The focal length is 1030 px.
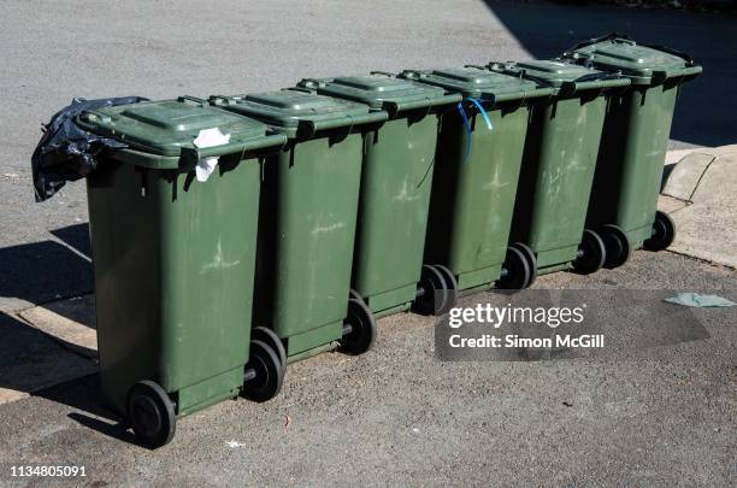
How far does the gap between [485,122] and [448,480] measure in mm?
2411

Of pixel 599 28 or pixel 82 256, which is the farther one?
pixel 599 28

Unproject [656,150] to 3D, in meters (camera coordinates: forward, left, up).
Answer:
(7.65, -2.13, 0.69)

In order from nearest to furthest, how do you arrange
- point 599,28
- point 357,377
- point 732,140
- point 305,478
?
point 305,478 < point 357,377 < point 732,140 < point 599,28

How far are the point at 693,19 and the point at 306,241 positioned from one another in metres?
16.2

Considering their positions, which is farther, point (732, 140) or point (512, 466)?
point (732, 140)

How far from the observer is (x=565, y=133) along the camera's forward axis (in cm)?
697

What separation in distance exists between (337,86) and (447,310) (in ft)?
5.25

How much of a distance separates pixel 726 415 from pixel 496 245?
6.04ft

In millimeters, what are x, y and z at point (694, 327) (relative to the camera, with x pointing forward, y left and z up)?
(6824, -2149, -548)

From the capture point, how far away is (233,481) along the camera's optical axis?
15.6ft

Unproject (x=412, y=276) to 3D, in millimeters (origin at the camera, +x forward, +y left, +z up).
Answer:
(6344, -270, -199)

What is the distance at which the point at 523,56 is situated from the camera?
15.2 metres

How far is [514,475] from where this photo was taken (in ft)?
16.4

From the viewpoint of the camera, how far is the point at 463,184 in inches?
254

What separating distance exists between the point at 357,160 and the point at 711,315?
2.92 m

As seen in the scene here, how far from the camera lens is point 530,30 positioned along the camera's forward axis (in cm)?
1725

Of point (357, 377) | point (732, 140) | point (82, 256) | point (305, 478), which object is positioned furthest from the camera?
point (732, 140)

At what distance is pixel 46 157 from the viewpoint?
4.95 meters

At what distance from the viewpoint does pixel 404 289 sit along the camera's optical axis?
6324mm

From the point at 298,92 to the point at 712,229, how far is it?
431 centimetres

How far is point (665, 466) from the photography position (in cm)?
515

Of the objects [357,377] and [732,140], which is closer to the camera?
[357,377]
